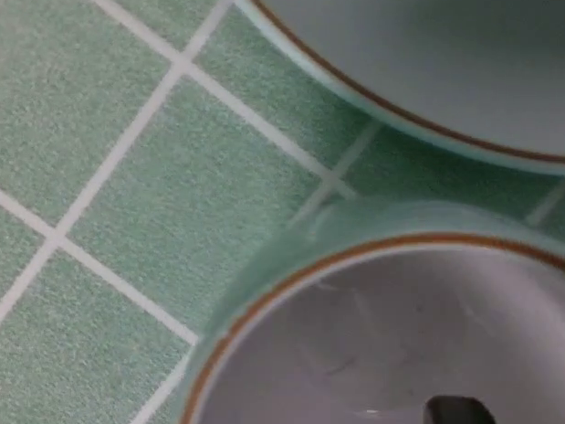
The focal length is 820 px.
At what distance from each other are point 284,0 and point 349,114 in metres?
0.031

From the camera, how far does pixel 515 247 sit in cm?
10.1

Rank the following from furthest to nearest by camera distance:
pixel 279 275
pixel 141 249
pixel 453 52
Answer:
pixel 141 249 > pixel 453 52 > pixel 279 275

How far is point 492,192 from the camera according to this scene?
0.175 m

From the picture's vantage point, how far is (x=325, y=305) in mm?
176

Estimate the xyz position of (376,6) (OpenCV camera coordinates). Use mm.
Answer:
(17, -38, 155)

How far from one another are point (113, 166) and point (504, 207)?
0.083 meters

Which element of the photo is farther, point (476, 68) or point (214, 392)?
point (476, 68)

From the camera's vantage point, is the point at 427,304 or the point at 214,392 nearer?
the point at 214,392

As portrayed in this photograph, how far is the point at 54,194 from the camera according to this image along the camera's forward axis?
17.5 centimetres

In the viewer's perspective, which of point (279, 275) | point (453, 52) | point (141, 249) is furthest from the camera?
point (141, 249)

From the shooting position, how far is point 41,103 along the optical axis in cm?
17.2

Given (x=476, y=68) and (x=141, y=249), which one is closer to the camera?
(x=476, y=68)

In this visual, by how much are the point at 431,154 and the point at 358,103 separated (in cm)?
3.0

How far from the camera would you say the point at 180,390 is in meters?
0.183

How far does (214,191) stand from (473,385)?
0.069 m

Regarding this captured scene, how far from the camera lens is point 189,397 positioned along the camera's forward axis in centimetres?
10.4

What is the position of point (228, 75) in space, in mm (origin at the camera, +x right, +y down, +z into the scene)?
(-11, -28, 170)

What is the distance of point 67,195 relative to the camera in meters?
0.175

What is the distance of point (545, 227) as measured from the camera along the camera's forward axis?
176 mm

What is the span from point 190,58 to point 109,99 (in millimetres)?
19

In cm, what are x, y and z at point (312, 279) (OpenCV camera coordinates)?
(0.4, 0.8, 10.3)

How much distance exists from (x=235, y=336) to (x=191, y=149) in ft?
0.252
